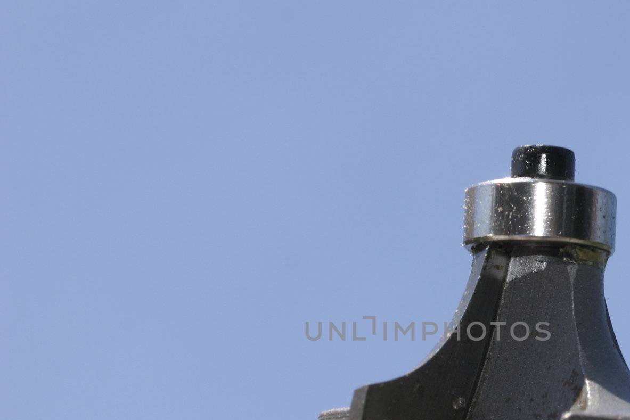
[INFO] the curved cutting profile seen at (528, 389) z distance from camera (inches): 6
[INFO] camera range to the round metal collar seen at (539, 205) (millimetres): 163
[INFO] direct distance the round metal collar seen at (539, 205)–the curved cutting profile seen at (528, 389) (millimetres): 16
